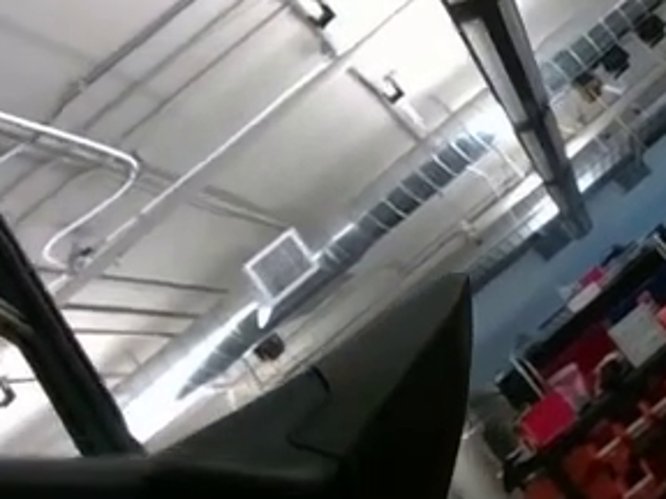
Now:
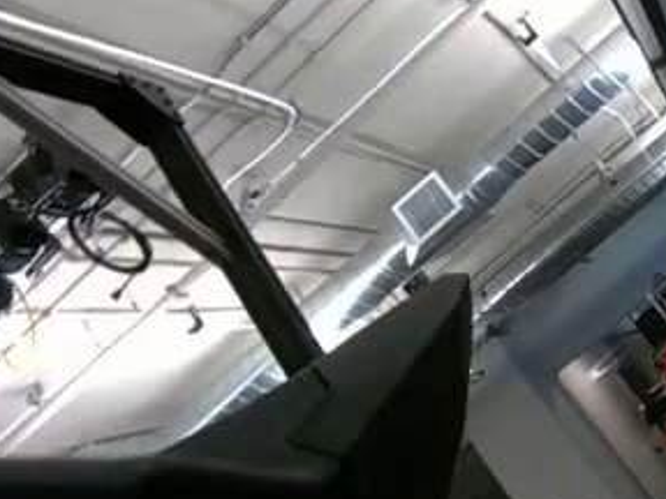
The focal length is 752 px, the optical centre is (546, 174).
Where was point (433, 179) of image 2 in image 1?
[290, 236]
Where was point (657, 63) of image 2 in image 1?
[521, 126]
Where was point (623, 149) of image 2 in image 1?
[488, 208]
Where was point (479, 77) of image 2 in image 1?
[342, 134]
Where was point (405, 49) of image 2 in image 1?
[264, 103]
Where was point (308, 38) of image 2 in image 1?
[156, 87]
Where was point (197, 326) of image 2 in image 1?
[7, 400]
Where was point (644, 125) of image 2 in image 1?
[510, 186]
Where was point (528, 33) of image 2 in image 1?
[394, 91]
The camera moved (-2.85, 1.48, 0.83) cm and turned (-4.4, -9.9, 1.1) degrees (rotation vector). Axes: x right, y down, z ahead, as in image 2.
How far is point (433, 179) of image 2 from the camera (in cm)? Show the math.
In image 1: (290, 236)
Lens distortion: small
Without the rotation = (290, 236) rotated by (4.4, 9.9, -1.1) degrees = (430, 180)
Disparity in x = 430 - 433 = -3 px, too small to triangulate
Depth: about 432.3 cm
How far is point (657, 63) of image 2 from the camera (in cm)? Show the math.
In image 1: (521, 126)
Lens distortion: small
Without the rotation = (521, 126) rotated by (4.4, 9.9, -1.1) degrees = (651, 66)
Disparity in x = 651 - 657 = -6 px, too small to triangulate
Depth: about 326.7 cm
